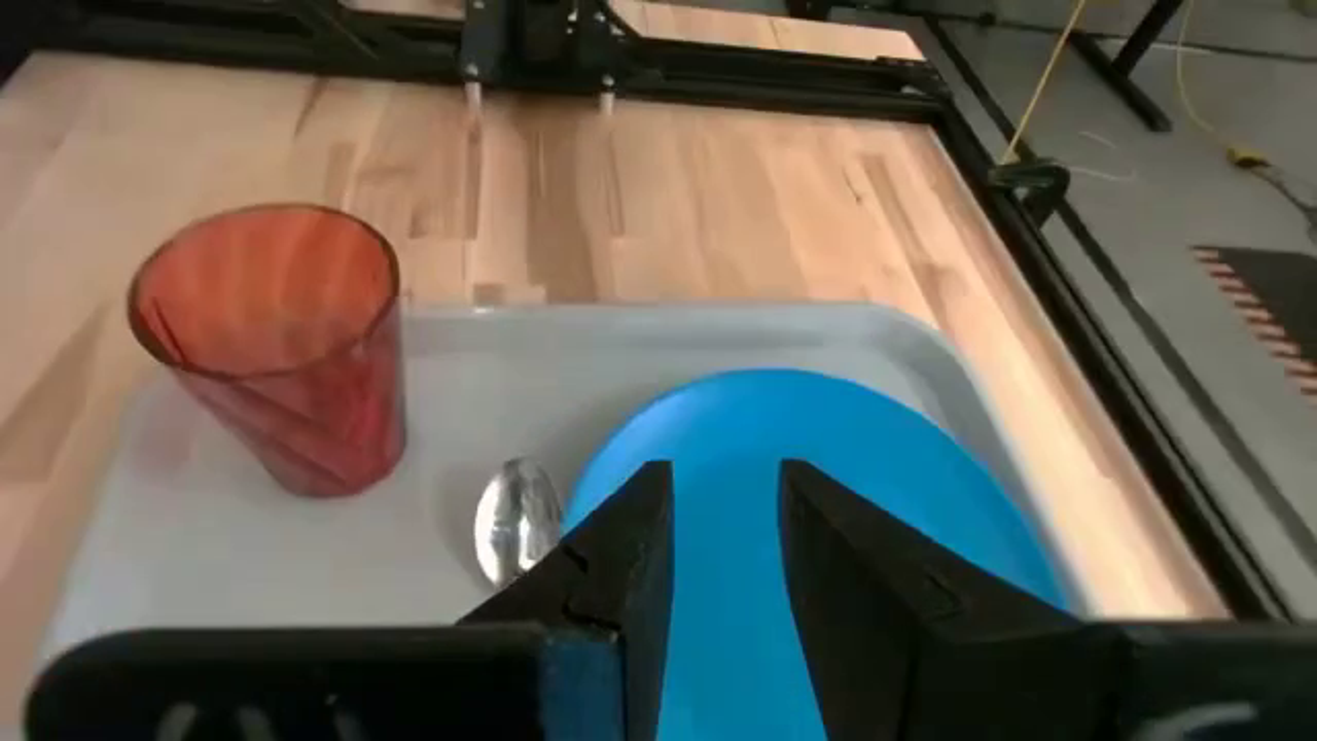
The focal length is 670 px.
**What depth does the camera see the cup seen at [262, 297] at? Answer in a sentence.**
Looking through the camera, the cup seen at [262, 297] is about 27.6 centimetres away.

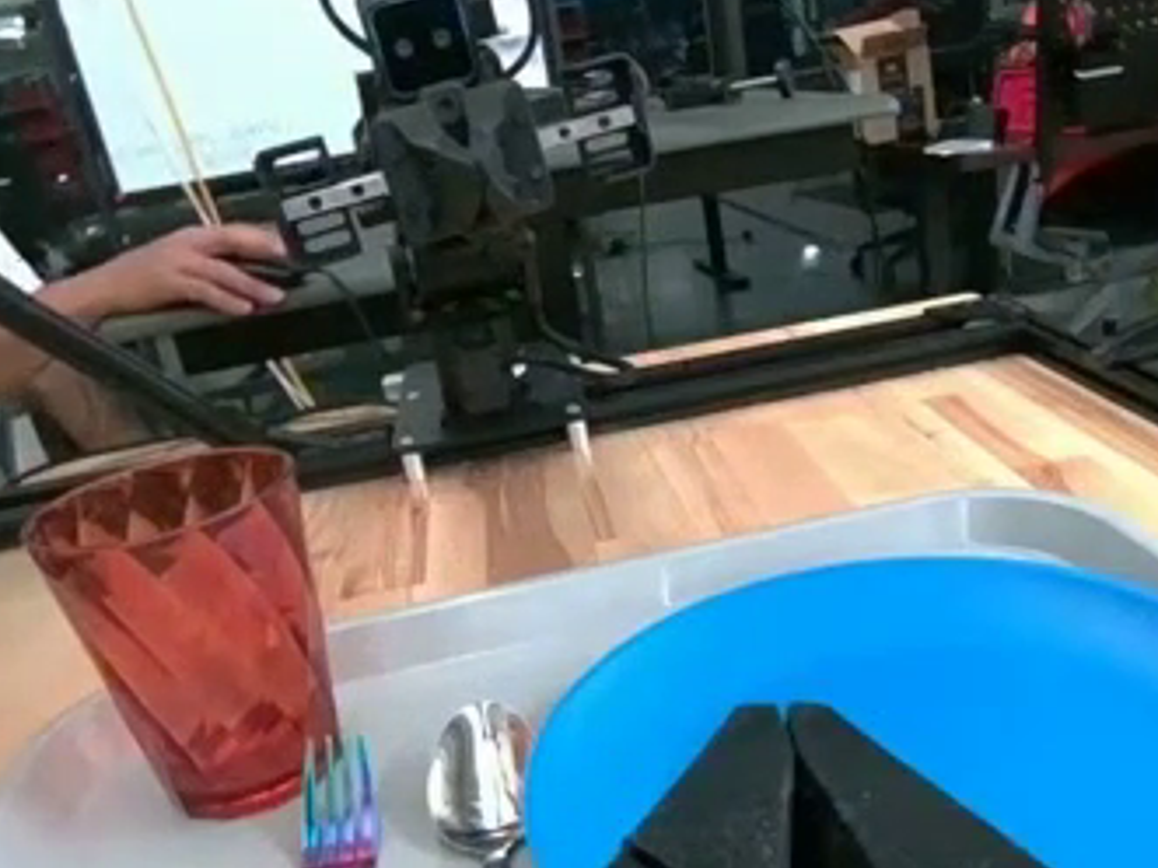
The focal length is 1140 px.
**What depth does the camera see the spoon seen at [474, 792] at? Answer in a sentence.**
Looking through the camera, the spoon seen at [474, 792] is about 37.0 centimetres away.

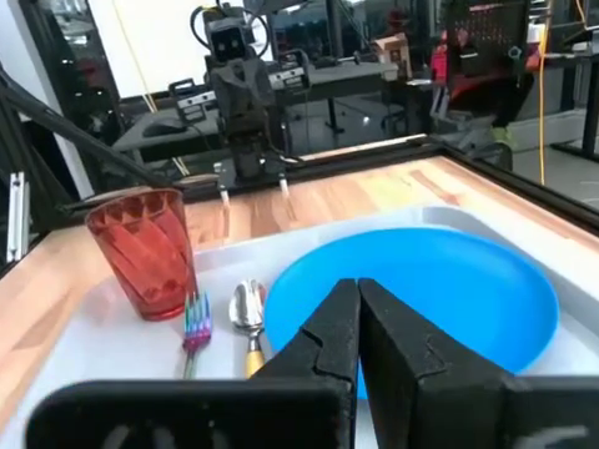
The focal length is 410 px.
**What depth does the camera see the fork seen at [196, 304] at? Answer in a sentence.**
Looking through the camera, the fork seen at [196, 304] is about 40.1 centimetres away.

